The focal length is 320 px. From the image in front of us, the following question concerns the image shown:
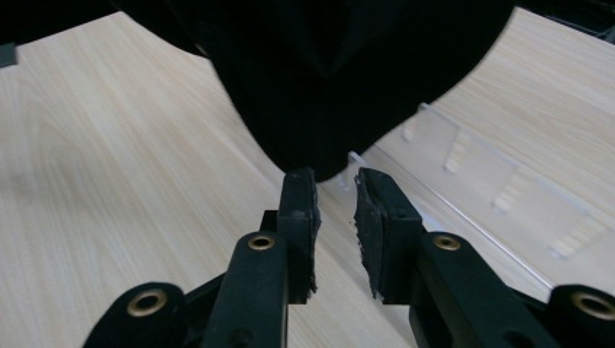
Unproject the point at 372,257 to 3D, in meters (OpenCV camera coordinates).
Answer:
(0.018, 0.023, 0.087)

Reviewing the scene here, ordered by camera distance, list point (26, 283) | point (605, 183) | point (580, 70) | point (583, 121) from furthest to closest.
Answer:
point (580, 70), point (583, 121), point (605, 183), point (26, 283)

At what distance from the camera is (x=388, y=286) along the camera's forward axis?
81 millimetres

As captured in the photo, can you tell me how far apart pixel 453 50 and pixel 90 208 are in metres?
0.28

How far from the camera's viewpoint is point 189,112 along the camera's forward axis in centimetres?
30.0

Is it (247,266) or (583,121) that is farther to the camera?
(583,121)

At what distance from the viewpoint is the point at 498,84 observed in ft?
1.05

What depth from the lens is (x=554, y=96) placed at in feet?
1.02

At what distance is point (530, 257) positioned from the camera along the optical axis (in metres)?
0.21

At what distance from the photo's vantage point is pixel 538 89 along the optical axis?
31.6 centimetres

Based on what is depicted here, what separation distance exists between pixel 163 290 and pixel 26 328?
0.691 feet

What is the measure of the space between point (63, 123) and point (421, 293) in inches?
13.62

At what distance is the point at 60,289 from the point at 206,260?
97 millimetres

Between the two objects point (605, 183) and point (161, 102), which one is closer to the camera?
point (605, 183)

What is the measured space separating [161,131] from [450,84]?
240 millimetres

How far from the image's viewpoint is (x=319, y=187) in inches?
9.83

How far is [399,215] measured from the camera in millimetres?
77

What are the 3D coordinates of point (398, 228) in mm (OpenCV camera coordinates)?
(22, 13, 76)

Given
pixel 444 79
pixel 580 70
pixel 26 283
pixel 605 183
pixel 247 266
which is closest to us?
pixel 247 266

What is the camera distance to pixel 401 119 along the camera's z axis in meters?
0.20

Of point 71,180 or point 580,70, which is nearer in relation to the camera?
point 71,180

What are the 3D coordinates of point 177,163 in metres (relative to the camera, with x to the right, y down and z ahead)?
(-0.109, -0.009, 0.266)

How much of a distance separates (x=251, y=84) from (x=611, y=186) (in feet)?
0.96
